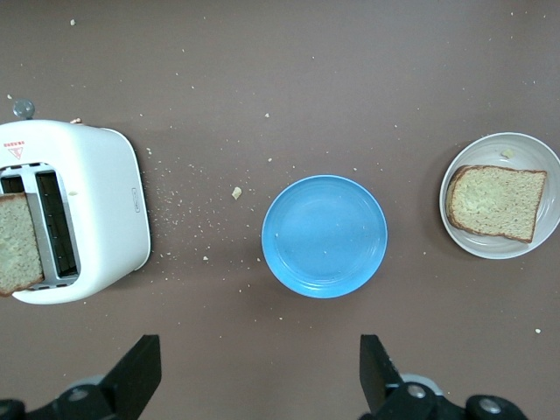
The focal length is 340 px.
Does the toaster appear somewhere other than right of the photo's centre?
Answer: yes
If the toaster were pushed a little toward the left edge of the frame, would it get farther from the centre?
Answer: yes
